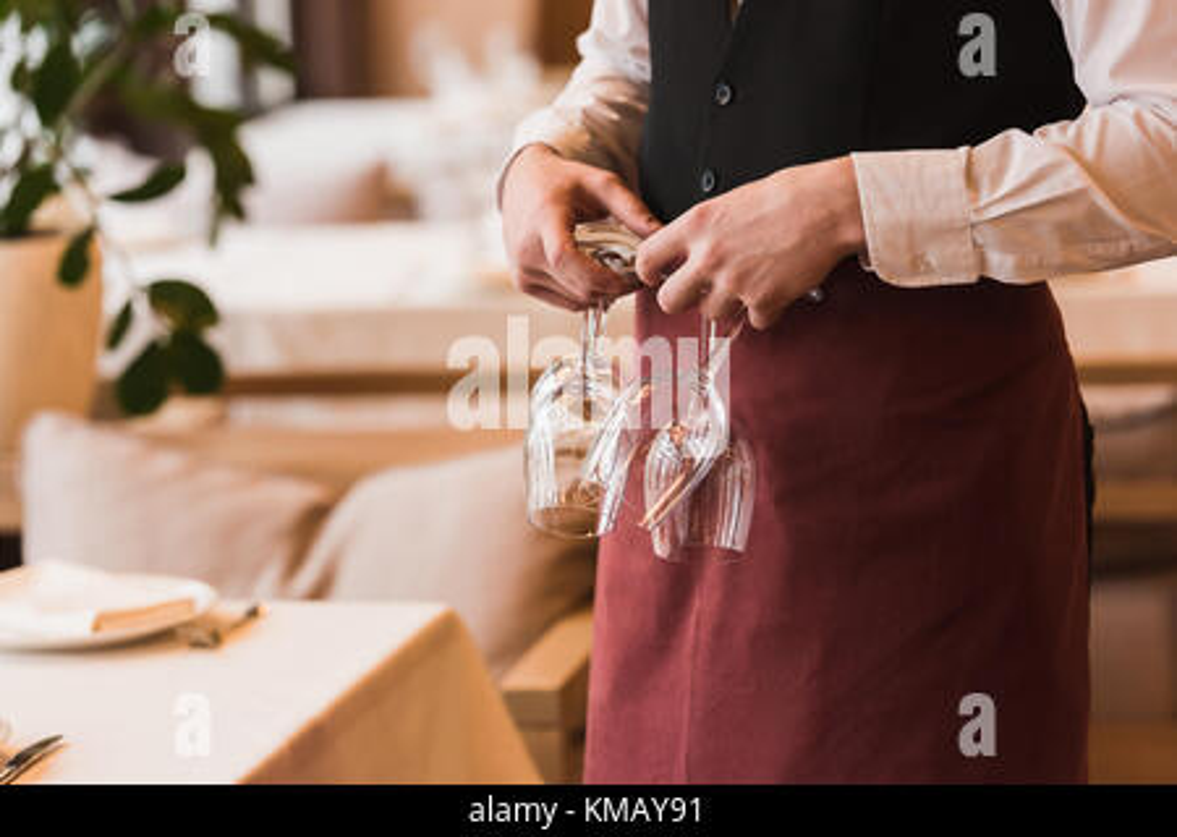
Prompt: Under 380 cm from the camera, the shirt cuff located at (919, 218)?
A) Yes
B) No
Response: A

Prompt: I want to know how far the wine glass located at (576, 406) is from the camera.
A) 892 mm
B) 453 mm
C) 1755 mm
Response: C

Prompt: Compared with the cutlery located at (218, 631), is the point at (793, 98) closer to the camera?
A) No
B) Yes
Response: B

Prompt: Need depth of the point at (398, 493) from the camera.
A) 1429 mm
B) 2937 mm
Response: B

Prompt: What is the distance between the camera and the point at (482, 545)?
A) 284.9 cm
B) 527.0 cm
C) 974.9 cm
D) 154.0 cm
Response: A

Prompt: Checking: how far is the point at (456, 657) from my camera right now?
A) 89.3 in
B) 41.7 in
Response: A

